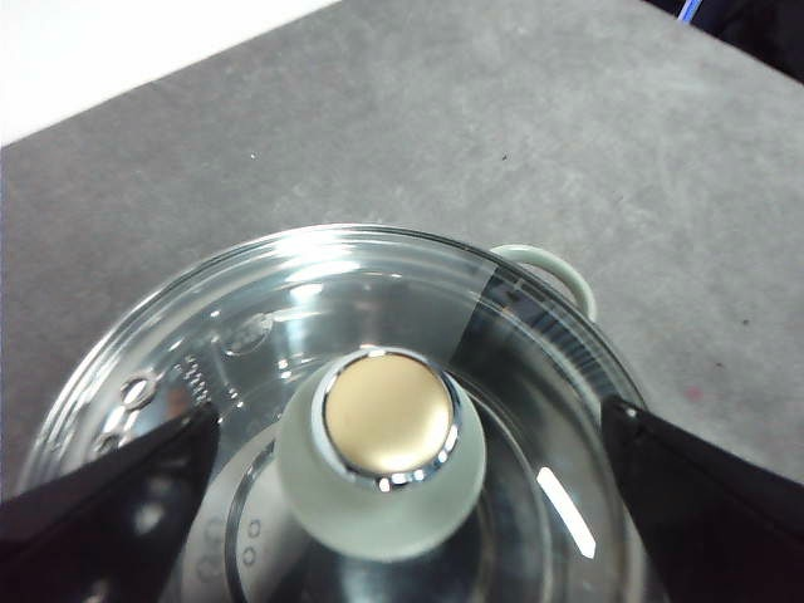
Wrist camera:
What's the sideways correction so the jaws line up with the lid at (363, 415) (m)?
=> left 0.014 m
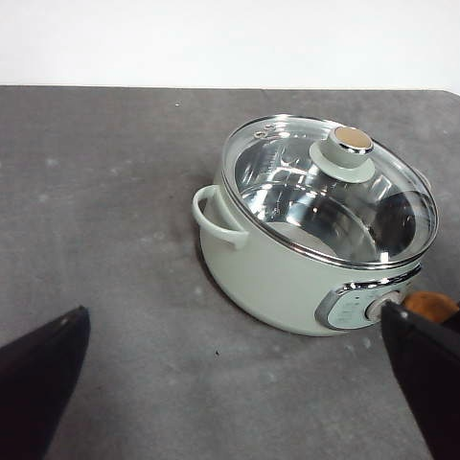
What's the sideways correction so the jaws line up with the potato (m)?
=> right 0.223 m
